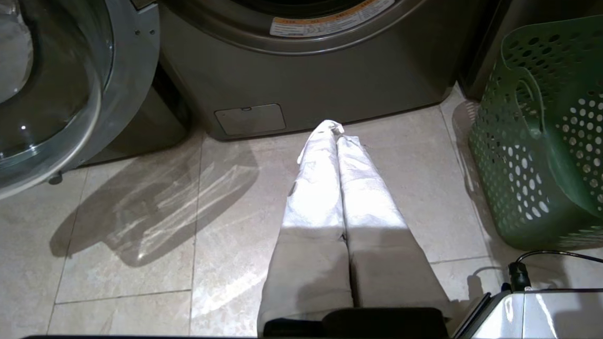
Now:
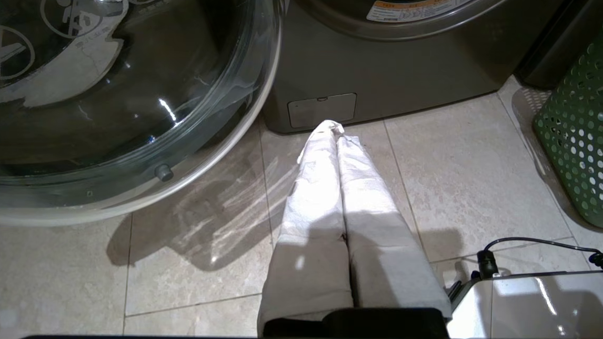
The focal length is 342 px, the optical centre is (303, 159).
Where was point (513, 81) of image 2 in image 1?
[458, 94]
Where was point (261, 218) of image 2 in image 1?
[189, 219]
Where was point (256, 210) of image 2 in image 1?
[186, 212]
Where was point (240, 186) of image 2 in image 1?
[176, 188]
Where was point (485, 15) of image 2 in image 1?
[389, 30]
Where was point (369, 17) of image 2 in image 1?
[272, 32]
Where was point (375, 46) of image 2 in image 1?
[280, 60]
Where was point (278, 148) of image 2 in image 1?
[216, 154]
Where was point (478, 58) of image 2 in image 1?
[399, 72]
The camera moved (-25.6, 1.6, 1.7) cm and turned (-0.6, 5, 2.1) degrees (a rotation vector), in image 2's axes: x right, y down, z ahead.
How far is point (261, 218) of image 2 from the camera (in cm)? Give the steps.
In image 1: (189, 219)
Lens distortion: small
Corrected for the turn = (189, 219) rotated by (0.6, -5, -2.1) degrees = (157, 222)
Disparity in x = 157 - 261 = -104 px
Pixels from centre = 157 - 303 = -146 px
Depth = (focal length · move right - pixels from centre · move ahead) / disparity = (342 · (-25.6) - (-146) · 1.7) / (-104) = (-8755.2 - (-248.2)) / (-104) = -8507 / (-104) = 81.8 cm
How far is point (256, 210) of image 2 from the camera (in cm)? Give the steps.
In image 1: (186, 212)
Lens distortion: small
Corrected for the turn = (186, 212) rotated by (0.6, -5, -2.1) degrees = (154, 215)
Disparity in x = 154 - 256 = -102 px
Pixels from centre = 154 - 303 = -149 px
Depth = (focal length · move right - pixels from centre · move ahead) / disparity = (342 · (-25.6) - (-149) · 1.7) / (-102) = (-8755.2 - (-253.3)) / (-102) = -8501.9 / (-102) = 83.4 cm
